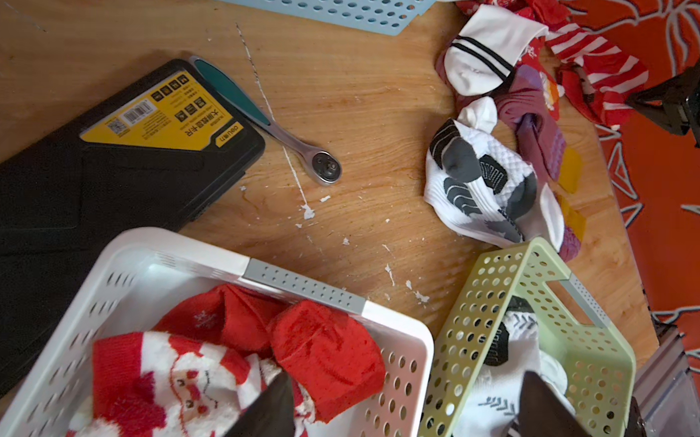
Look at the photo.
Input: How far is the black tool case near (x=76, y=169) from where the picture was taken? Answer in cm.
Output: roughly 24.0 centimetres
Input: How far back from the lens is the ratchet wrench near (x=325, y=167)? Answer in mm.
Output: roughly 308 millimetres
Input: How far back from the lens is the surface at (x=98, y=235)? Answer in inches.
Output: roughly 9.4 inches
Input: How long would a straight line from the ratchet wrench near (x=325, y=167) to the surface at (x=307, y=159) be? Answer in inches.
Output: roughly 0.7 inches
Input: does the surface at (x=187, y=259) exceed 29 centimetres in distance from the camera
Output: no
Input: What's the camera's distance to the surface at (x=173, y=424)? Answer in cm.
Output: roughly 21.1 centimetres
